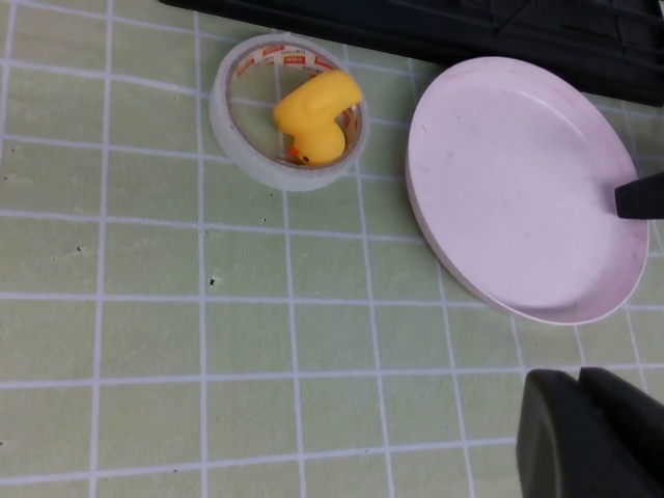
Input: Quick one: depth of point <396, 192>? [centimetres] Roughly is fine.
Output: 39 cm.
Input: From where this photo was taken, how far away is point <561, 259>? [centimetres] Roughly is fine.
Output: 42 cm.
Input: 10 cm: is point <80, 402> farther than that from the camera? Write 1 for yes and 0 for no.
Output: 1
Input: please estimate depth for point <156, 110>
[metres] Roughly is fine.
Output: 0.35 m.
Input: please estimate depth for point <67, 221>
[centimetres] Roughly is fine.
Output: 31 cm.
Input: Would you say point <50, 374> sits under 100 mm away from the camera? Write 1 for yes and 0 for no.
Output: 0
